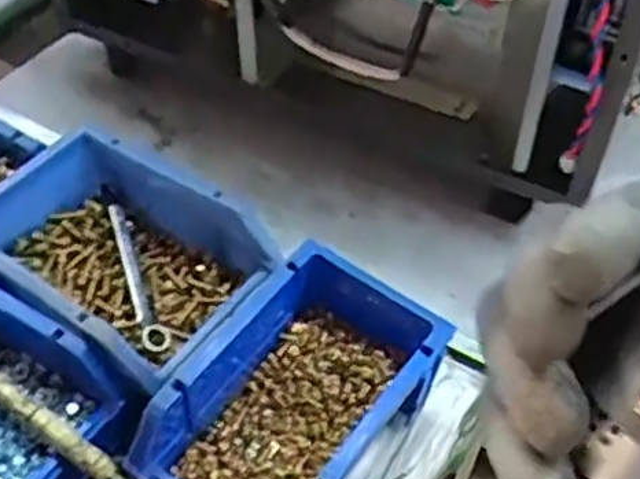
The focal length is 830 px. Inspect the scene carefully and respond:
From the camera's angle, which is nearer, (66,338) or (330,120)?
(66,338)

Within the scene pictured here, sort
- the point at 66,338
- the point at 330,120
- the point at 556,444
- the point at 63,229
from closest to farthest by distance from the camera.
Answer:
the point at 556,444 → the point at 66,338 → the point at 63,229 → the point at 330,120

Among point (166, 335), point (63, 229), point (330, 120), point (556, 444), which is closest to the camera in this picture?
point (556, 444)

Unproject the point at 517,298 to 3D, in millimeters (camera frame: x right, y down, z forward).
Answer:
(51, 15, 214)

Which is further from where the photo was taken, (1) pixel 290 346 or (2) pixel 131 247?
(2) pixel 131 247

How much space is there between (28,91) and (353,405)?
1.529ft

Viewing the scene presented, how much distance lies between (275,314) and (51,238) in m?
0.169

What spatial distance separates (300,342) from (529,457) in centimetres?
28.6

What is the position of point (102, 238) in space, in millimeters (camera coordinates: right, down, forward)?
(-145, -1, 555)

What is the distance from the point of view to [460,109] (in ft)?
2.194

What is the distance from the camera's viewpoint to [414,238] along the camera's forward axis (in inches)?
24.51

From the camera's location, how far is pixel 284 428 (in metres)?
0.462

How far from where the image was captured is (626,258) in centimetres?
20.8

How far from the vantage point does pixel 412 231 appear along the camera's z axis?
62.7 centimetres

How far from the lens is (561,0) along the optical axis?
1.675 feet

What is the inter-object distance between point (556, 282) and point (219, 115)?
1.807ft

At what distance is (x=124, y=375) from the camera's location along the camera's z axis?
0.450m

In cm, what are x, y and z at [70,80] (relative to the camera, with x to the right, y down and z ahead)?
(-22.3, -14.2, 75.6)

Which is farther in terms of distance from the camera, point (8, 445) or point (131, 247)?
point (131, 247)

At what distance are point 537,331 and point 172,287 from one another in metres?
0.357

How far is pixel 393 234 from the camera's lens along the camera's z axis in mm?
629

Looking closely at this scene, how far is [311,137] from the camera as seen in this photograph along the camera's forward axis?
27.88 inches

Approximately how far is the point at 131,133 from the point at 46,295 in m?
0.286
